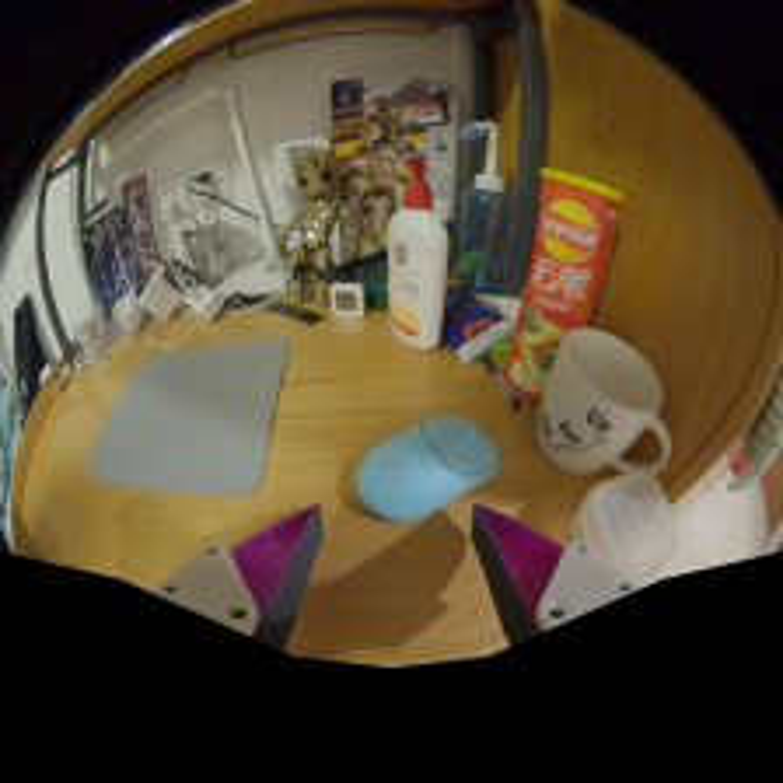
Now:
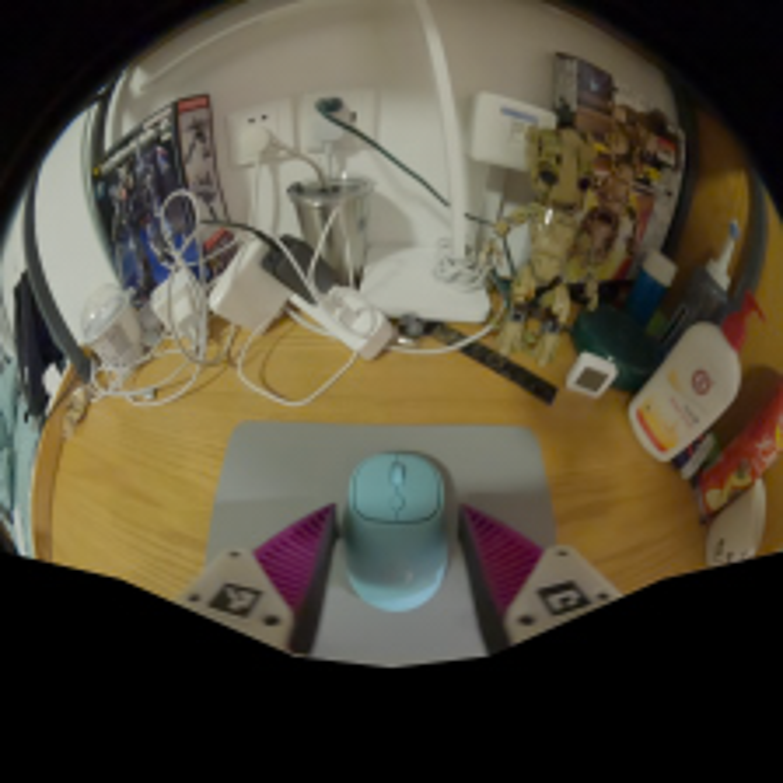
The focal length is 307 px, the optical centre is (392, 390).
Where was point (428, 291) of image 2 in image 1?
[256, 280]
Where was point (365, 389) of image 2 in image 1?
[203, 334]
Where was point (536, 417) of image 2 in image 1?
[297, 332]
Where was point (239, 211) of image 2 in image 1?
[164, 252]
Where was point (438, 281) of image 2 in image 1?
[264, 272]
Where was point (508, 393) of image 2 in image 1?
[284, 323]
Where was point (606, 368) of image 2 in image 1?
[352, 288]
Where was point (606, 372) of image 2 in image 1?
[353, 291]
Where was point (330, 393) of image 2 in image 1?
[186, 339]
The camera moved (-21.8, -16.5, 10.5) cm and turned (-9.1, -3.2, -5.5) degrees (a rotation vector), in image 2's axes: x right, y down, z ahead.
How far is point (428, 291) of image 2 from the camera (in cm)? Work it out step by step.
In image 1: (256, 280)
Lens distortion: too large to triangulate
Estimated depth ≈ 31.7 cm
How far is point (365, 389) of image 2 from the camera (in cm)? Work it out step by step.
In image 1: (203, 334)
Lens distortion: too large to triangulate
Estimated depth ≈ 26.8 cm
